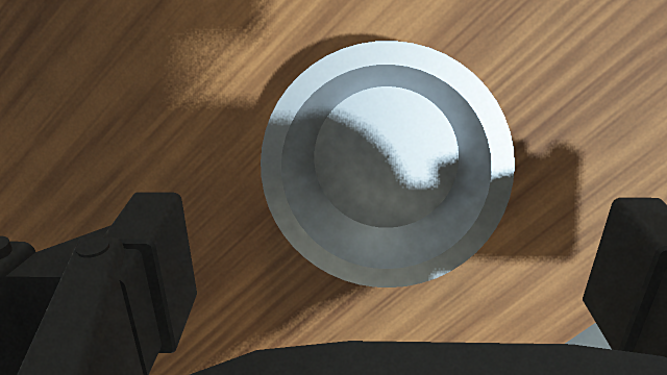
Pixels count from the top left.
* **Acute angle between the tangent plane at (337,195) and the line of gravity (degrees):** 90°
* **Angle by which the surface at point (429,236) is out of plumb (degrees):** 23°
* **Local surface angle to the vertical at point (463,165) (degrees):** 28°
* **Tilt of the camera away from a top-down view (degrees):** 16°
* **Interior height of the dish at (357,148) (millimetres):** 14 mm
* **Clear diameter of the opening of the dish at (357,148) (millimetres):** 48 mm
